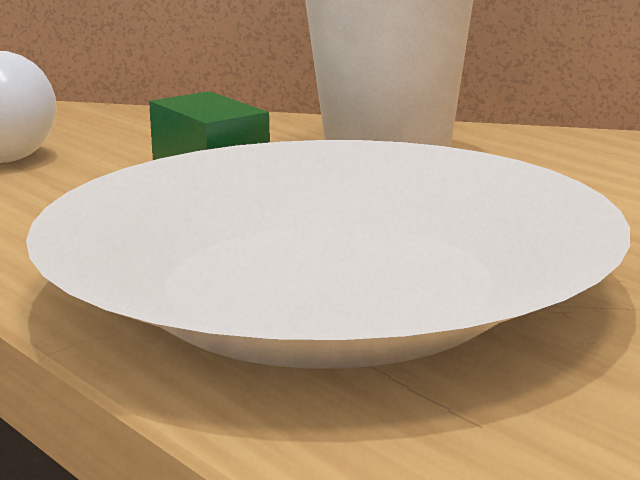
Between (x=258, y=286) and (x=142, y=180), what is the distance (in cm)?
6.5

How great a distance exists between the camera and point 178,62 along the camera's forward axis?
1.786 feet

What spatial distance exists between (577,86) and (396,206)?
0.506 feet

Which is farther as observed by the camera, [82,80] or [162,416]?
[82,80]

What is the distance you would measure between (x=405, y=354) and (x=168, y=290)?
3.02 inches

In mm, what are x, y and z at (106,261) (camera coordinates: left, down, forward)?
(59, 6, 331)

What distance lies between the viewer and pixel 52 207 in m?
0.343

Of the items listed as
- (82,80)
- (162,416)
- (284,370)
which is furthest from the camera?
(82,80)

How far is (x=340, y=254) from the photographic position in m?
0.357

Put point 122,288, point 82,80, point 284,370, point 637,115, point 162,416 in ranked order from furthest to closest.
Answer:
point 82,80
point 637,115
point 122,288
point 284,370
point 162,416

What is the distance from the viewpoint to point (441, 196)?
381 mm

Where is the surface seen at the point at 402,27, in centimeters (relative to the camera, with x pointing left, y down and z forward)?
(-2.8, -7.3, 41.3)

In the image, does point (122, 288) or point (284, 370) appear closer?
point (284, 370)

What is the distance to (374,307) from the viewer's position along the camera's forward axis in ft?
1.045

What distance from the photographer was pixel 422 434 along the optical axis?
0.262 metres

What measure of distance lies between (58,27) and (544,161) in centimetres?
23.7

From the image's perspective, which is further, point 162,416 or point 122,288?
point 122,288

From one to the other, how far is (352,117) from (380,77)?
0.019m

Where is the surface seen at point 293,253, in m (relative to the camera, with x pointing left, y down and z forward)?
(0.008, 0.004, 0.358)

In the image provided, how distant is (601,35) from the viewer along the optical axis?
0.492 meters

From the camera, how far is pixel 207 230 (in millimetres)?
370

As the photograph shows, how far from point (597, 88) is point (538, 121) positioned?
28mm

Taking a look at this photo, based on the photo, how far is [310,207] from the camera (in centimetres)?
38.6
